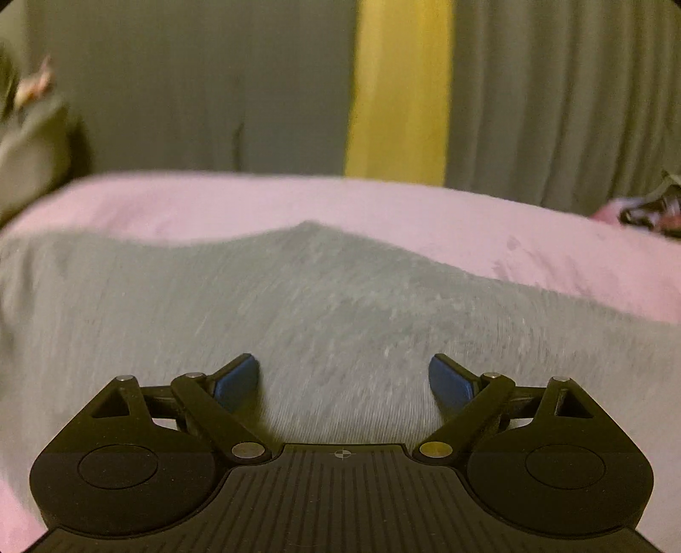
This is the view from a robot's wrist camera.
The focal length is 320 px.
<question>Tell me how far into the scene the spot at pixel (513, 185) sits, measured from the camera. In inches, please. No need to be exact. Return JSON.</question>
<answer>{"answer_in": 39}</answer>
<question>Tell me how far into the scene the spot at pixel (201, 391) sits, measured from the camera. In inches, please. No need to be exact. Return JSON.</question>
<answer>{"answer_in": 3}</answer>
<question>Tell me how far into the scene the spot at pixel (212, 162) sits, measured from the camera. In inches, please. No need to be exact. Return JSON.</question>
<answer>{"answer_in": 40}</answer>
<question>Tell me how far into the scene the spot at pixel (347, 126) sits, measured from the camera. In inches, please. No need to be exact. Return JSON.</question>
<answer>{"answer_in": 36}</answer>
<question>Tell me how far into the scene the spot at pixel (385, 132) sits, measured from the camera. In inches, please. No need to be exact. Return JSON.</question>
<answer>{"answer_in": 36}</answer>
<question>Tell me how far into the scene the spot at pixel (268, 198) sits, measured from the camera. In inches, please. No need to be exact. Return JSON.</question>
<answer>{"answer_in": 14}</answer>
